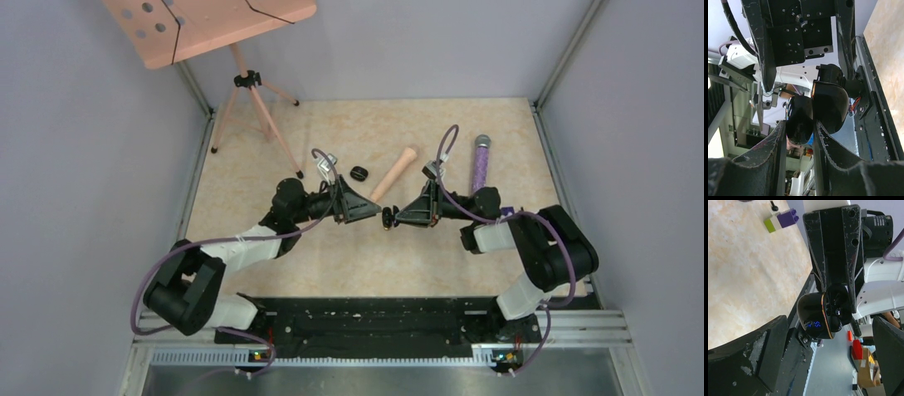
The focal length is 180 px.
How big is the sideways gap from the hand to the charging case at x=818, y=316, and which way? A rough figure will do.
left by 1 cm
